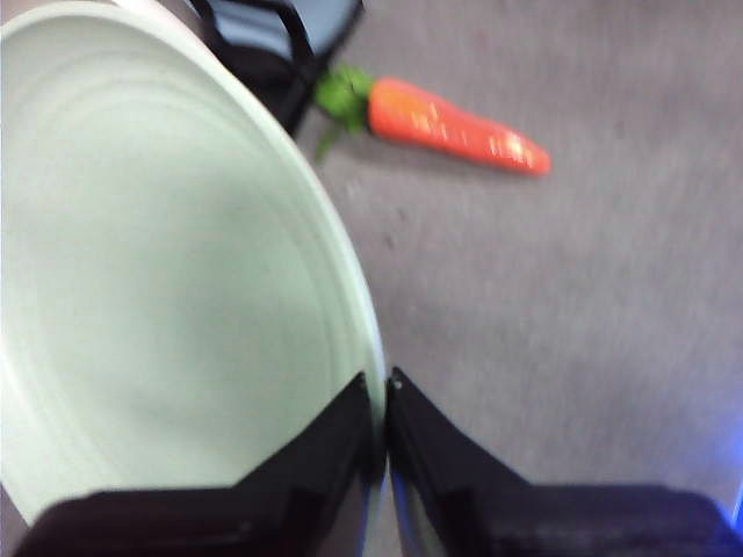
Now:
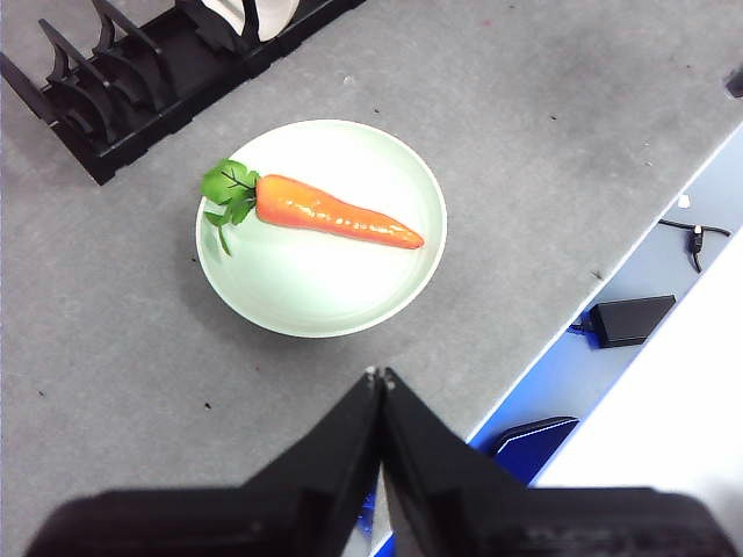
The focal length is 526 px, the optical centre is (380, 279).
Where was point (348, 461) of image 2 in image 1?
on the gripper
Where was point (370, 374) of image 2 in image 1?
on the gripper
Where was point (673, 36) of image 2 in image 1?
out of view
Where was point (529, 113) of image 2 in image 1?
[585, 137]
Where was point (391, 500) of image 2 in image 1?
on the gripper
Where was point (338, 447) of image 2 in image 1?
on the gripper
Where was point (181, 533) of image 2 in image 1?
on the gripper
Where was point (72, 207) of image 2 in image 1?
hidden
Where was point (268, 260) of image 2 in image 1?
hidden
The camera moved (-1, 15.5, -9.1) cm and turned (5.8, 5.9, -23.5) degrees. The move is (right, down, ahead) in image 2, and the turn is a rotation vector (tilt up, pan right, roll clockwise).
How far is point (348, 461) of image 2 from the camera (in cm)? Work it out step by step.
Match in image 1: it moves with the camera, so can't triangulate
Estimated depth ≈ 8.7 cm
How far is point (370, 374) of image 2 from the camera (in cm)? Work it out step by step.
Match in image 1: it moves with the camera, so can't triangulate
Estimated depth ≈ 12.7 cm
